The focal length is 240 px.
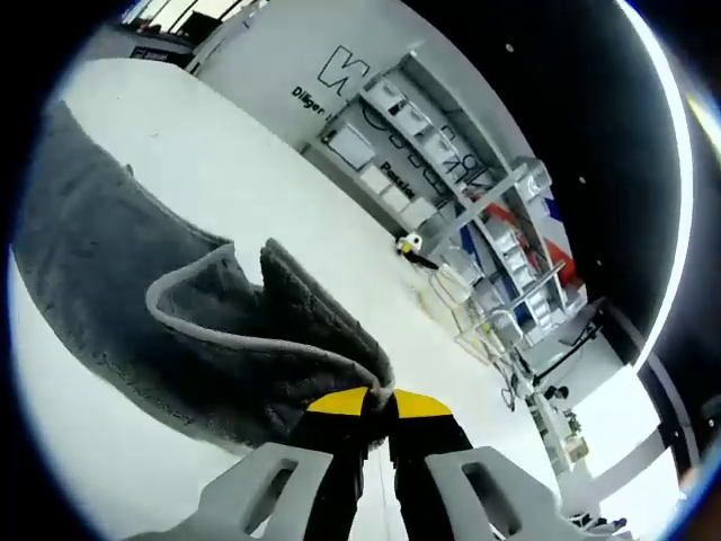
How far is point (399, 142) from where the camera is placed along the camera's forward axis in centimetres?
221.7

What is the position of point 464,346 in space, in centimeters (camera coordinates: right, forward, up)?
(28.9, 69.6, -20.8)

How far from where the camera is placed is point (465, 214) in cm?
203.3

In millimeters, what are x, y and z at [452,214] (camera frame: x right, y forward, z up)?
(942, 2660, 785)

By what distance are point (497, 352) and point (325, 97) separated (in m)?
2.58

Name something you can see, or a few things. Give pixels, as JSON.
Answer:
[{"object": "towel", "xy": [135, 282]}]

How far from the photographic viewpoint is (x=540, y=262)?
292.3 centimetres

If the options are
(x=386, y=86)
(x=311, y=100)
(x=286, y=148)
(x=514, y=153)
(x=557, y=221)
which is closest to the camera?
(x=286, y=148)

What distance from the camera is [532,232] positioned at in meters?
2.42

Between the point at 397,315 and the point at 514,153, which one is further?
the point at 514,153

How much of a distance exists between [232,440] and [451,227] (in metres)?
2.22

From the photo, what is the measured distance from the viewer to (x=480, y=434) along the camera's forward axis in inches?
15.46

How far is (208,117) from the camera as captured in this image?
1.287 ft

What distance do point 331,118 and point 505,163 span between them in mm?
1768

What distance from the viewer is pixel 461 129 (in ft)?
6.62

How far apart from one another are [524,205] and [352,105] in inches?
80.95

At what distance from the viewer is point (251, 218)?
310mm

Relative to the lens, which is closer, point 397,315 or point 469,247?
point 397,315
